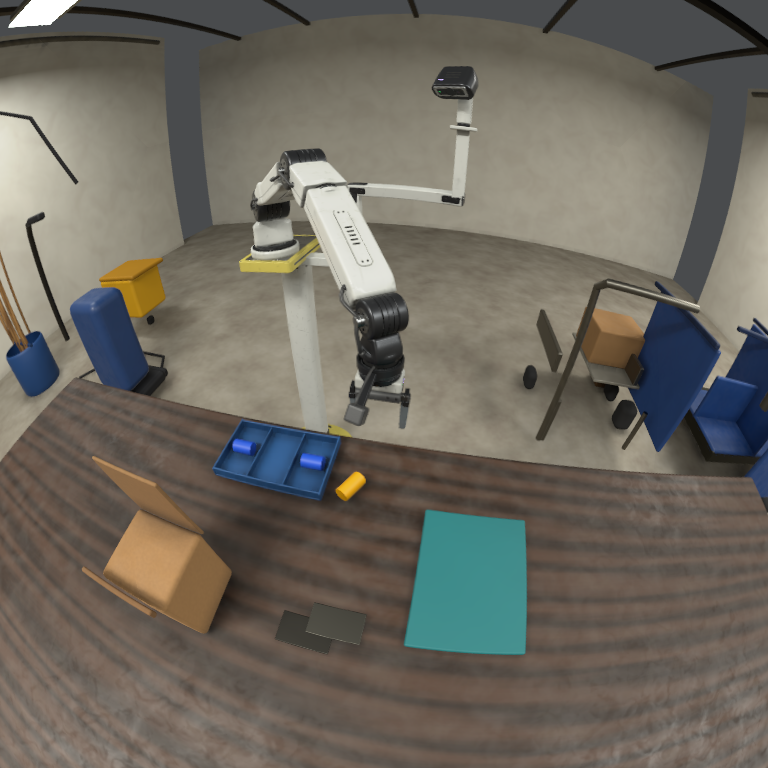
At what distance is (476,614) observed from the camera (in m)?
0.42

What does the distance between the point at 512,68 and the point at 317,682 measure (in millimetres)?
5846

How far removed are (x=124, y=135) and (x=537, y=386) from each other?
5.36 metres

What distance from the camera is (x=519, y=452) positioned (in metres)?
1.67

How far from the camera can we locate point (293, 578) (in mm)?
471

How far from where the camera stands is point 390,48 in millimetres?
3306

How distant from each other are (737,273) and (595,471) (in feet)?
15.79

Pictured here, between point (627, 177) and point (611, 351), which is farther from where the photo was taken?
point (627, 177)

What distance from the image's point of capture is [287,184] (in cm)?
50.1

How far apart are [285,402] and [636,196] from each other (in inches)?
224.87

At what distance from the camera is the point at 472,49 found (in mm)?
3126

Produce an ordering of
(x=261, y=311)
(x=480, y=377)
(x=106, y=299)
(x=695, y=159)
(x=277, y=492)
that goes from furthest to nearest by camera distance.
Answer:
1. (x=695, y=159)
2. (x=261, y=311)
3. (x=480, y=377)
4. (x=106, y=299)
5. (x=277, y=492)

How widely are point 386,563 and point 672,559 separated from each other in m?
0.56

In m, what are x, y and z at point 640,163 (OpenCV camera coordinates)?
(3.867, -3.325, 3.518)

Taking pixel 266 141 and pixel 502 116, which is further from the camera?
pixel 266 141

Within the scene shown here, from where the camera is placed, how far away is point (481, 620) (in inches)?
16.37

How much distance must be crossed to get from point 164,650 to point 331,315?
100.03 inches

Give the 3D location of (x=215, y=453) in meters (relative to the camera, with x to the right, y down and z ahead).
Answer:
(-0.347, 0.143, 0.654)

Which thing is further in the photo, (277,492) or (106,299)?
(106,299)

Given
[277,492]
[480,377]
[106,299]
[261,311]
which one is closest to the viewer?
[277,492]

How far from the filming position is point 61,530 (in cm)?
45.3

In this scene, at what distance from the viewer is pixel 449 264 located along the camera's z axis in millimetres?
3702

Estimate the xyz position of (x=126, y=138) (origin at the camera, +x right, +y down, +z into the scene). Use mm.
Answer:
(-3291, -3137, 2811)
